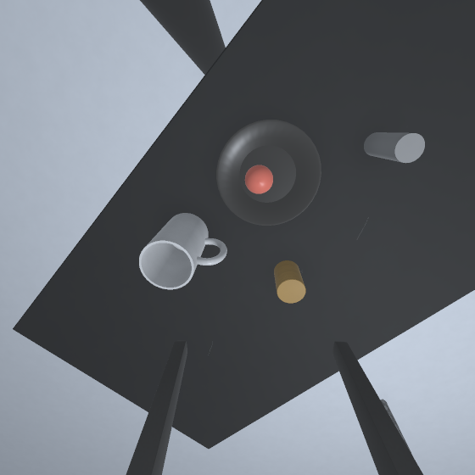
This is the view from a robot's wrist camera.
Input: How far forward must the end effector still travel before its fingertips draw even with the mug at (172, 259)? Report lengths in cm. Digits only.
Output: 26.1
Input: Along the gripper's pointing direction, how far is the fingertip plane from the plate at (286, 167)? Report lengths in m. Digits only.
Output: 0.294
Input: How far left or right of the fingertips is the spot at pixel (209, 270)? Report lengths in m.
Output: left by 0.062
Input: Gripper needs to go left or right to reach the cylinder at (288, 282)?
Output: right
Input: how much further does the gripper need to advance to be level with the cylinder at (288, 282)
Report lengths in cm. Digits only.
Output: 23.3
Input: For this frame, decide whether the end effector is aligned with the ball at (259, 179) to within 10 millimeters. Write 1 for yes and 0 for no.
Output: 0
